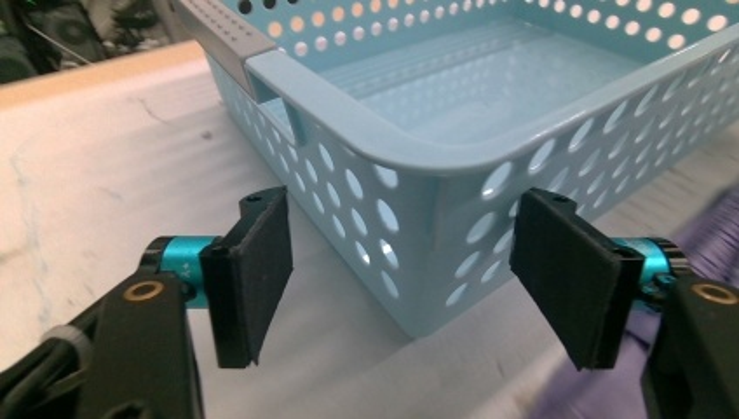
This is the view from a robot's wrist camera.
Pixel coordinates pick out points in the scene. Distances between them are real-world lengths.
[INFO] point [391, 88] to point [229, 400] dist: 21 cm.
[INFO] point [166, 288] to point [277, 379] dist: 8 cm.
[INFO] point [527, 56] to point [617, 147] dist: 19 cm.
[INFO] point [391, 88]-point [277, 379] closer to camera: Point [277, 379].
[INFO] point [229, 400]/point [344, 175] farther from lens: Point [229, 400].
[INFO] point [166, 288] depth: 7 cm.
